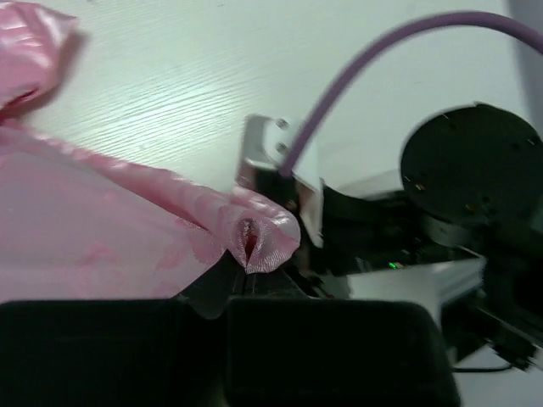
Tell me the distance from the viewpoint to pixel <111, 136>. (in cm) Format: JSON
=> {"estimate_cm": 40.3}
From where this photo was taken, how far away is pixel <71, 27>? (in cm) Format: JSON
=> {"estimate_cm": 37.5}
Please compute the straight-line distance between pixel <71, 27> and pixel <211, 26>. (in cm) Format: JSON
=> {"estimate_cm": 16.1}
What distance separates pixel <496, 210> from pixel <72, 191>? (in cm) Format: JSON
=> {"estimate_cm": 36.3}
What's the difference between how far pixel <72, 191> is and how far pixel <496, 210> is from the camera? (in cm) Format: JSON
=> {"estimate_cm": 20.3}
